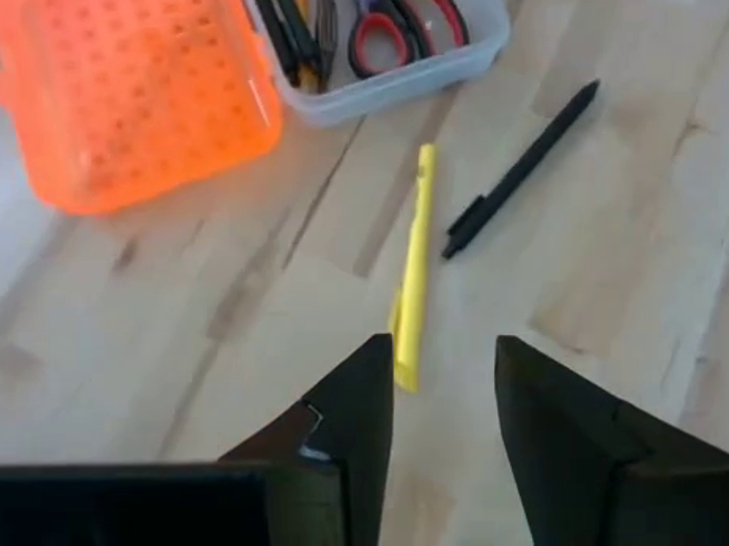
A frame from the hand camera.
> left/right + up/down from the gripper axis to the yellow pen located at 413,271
3 mm to the left, 39 mm down
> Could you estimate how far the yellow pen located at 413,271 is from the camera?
271 mm
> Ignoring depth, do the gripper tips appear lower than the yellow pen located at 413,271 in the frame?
yes
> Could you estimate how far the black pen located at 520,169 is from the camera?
288 mm
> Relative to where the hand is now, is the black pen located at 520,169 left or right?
right
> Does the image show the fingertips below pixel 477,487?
no
